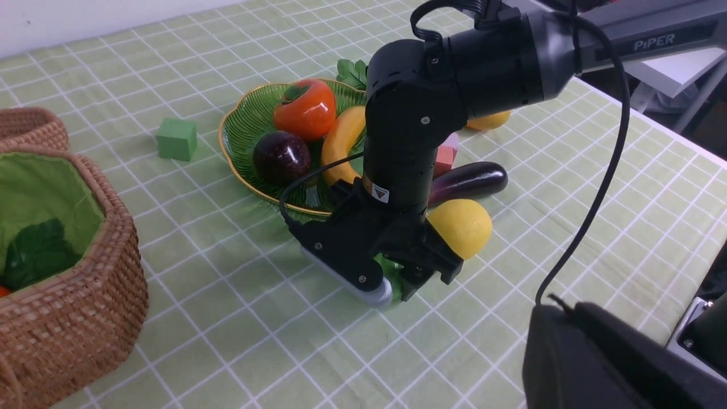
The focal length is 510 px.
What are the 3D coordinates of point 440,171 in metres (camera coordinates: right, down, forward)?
(0.090, -0.049, 0.633)

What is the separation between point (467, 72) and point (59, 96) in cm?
54.5

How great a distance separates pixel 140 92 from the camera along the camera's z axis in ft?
2.236

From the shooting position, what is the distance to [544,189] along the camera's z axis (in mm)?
699

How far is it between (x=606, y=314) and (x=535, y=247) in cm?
53.4

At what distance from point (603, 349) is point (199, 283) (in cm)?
45.7

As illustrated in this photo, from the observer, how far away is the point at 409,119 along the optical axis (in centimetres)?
36.2

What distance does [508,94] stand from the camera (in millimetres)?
343

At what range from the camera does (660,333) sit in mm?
557

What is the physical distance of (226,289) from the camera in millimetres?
502

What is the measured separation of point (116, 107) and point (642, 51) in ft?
1.935

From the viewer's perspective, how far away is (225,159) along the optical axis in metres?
0.624

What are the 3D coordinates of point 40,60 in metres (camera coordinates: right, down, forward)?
(-0.435, -0.200, 0.686)

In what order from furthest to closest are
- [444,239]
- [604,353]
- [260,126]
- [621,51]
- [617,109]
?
1. [617,109]
2. [260,126]
3. [444,239]
4. [621,51]
5. [604,353]

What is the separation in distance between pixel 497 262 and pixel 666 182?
350mm

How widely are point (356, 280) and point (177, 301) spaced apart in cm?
18.3

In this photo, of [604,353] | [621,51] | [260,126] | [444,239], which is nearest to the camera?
[604,353]

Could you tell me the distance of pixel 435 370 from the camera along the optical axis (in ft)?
1.615

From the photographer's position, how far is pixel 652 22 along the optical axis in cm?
32.2

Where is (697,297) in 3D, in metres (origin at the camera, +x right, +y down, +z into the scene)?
(0.382, 0.101, 0.597)

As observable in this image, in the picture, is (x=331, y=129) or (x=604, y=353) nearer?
(x=604, y=353)

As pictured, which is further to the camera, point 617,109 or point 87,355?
point 617,109
